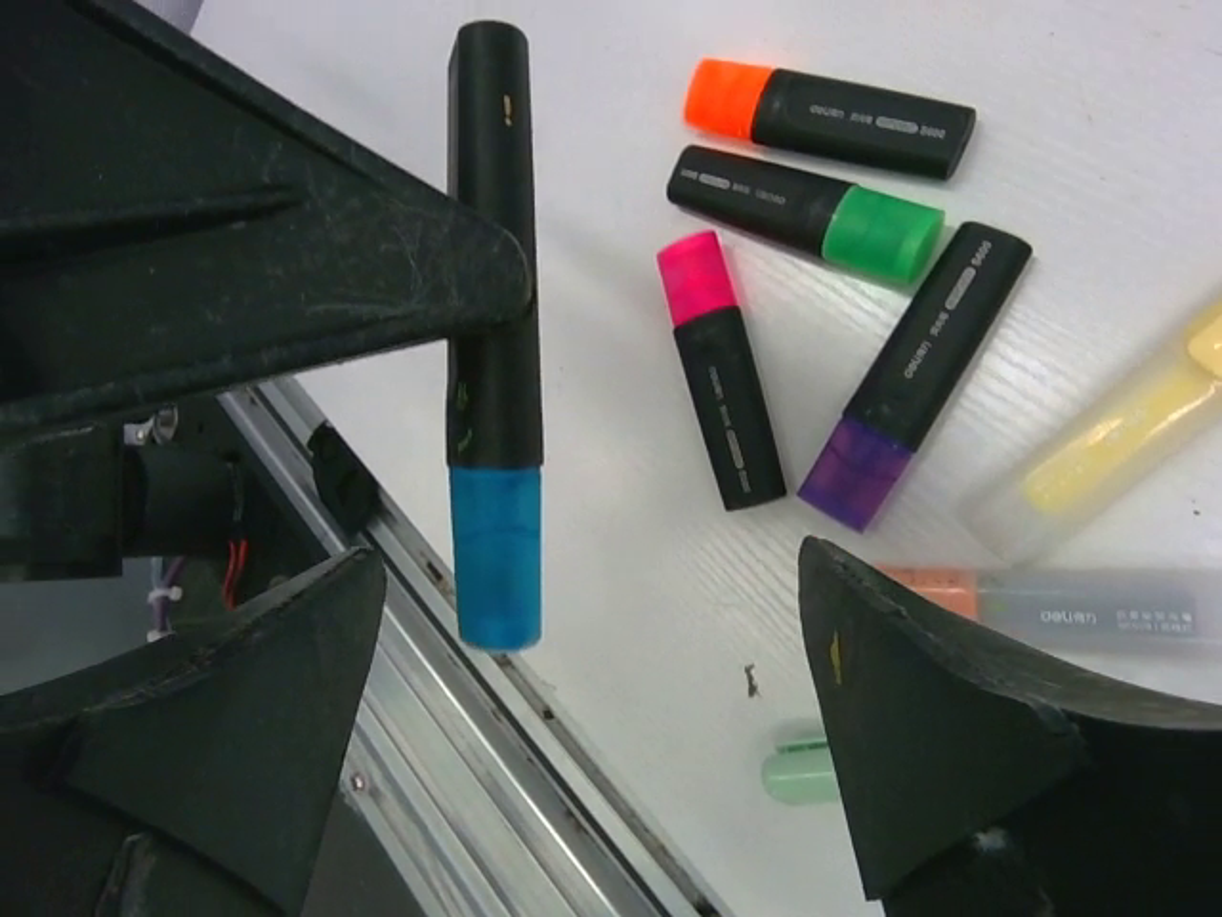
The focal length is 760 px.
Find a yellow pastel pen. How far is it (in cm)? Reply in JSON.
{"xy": [1169, 400], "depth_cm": 20.4}
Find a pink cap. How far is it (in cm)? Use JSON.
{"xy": [697, 287], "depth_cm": 28.2}
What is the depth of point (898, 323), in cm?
24.9
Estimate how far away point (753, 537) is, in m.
0.281
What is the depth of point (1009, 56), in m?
0.242
